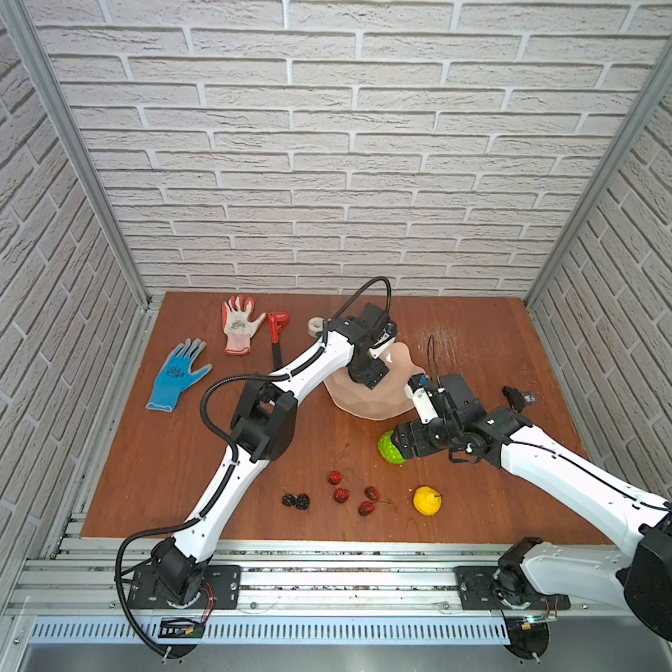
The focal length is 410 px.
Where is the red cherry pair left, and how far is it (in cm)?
(335, 477), 87.1 cm
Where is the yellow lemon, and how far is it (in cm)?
(427, 501), 81.8 cm
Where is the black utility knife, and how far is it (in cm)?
(517, 400), 101.5 cm
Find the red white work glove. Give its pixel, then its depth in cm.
(239, 325), 116.1 cm
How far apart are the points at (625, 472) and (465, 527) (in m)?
0.39
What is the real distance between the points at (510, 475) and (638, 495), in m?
0.15
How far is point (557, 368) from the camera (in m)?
1.16
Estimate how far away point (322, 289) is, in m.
1.26
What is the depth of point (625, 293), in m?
0.91
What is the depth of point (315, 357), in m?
0.71
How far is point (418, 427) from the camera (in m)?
0.75
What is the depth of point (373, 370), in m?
0.93
